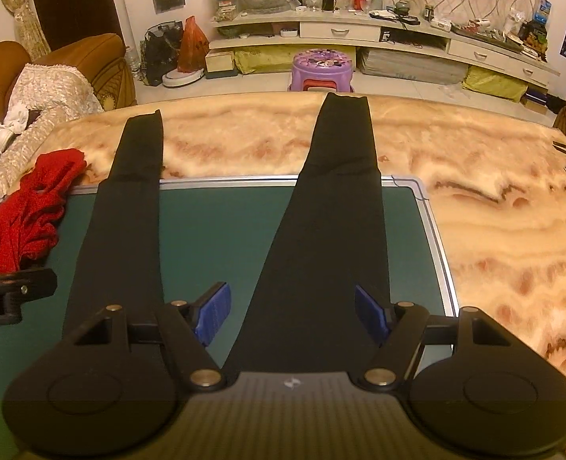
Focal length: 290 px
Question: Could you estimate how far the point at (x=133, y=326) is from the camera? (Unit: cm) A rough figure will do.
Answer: 8

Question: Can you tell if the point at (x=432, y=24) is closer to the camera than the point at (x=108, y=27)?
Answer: yes

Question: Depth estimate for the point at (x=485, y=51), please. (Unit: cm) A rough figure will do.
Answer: 126

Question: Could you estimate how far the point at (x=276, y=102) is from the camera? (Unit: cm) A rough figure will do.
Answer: 55

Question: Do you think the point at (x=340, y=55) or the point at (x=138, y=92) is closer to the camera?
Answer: point at (x=340, y=55)

